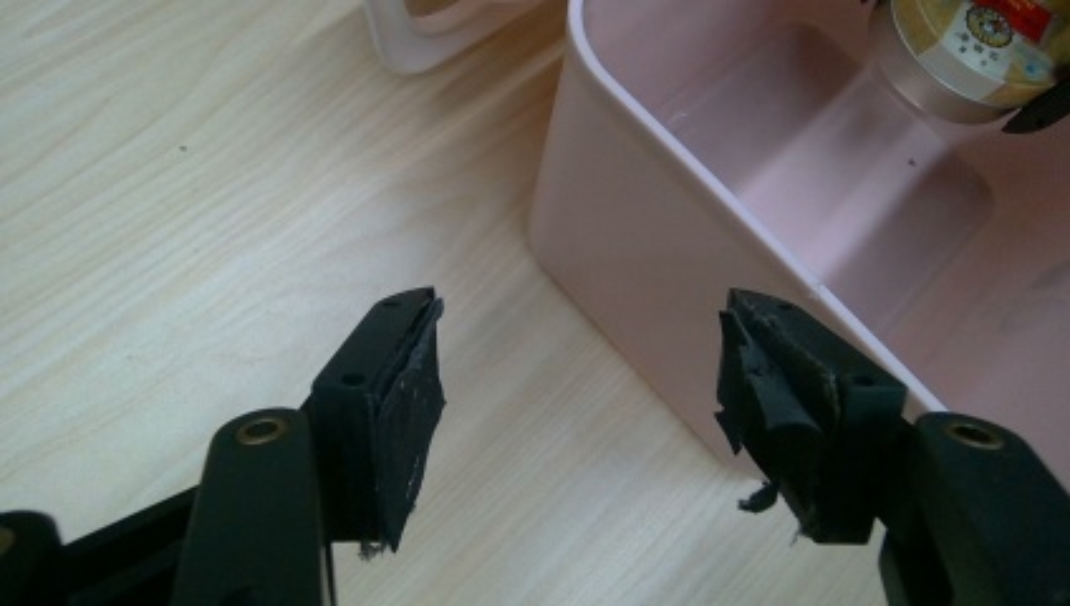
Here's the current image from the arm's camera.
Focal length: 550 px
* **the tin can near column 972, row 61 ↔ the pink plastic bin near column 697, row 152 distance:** 10.4 centimeters.
